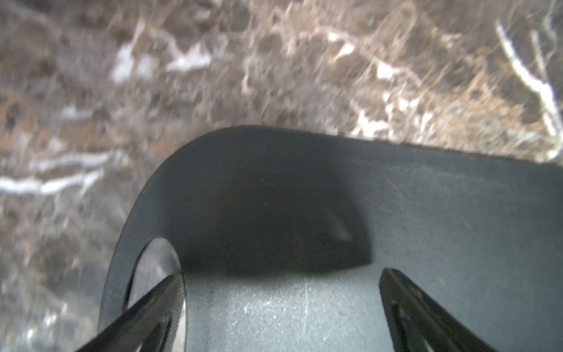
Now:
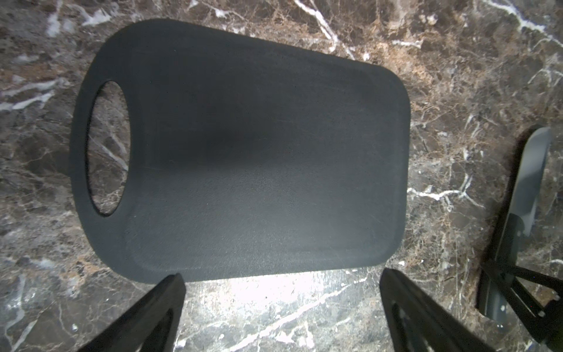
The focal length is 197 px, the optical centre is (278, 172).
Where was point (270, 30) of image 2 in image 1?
[459, 110]
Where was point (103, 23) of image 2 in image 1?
[197, 67]
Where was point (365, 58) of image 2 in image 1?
out of view
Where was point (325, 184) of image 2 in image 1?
out of view
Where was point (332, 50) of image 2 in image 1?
[551, 156]
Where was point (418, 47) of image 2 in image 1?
out of view
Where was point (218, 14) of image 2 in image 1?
[382, 72]
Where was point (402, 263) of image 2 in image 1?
out of view
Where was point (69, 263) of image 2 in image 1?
out of view
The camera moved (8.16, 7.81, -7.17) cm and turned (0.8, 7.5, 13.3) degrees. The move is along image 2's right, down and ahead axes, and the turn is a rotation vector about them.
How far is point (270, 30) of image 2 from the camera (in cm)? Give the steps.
Match in image 1: (459, 110)
Lens distortion: small, but non-square pixels can throw off triangulation
Estimated depth ≈ 19.1 cm
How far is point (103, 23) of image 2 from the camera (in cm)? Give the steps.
Match in image 1: (197, 67)
Lens distortion: small, but non-square pixels can throw off triangulation
Estimated depth ≈ 15.7 cm
